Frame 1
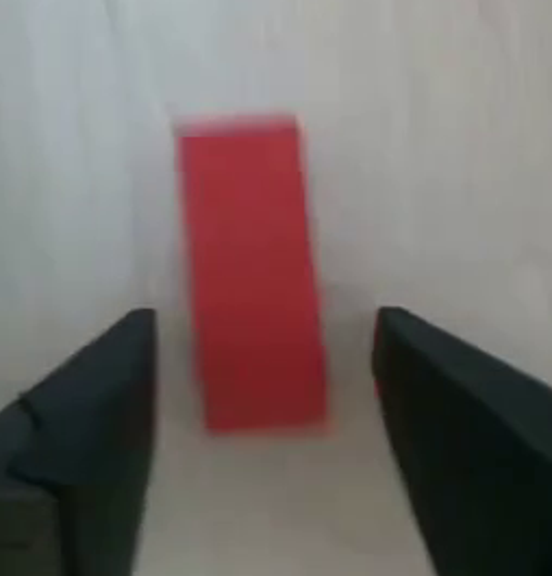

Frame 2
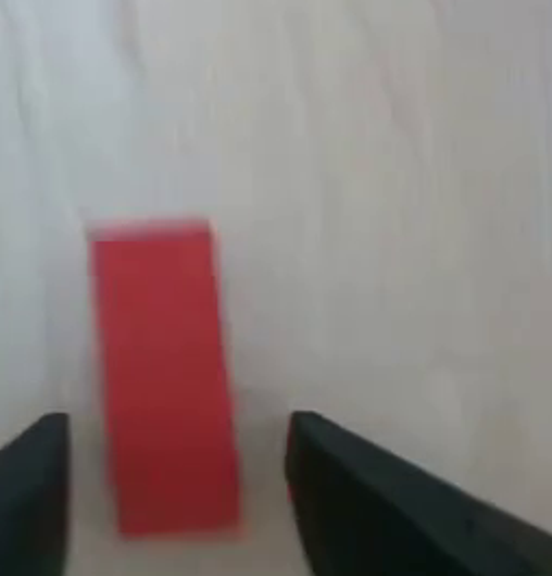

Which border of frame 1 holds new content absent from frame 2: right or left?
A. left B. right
A.

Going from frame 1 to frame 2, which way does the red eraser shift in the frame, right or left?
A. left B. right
A.

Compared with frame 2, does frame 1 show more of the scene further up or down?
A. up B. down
B.

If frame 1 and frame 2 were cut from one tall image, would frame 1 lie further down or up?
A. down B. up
A.

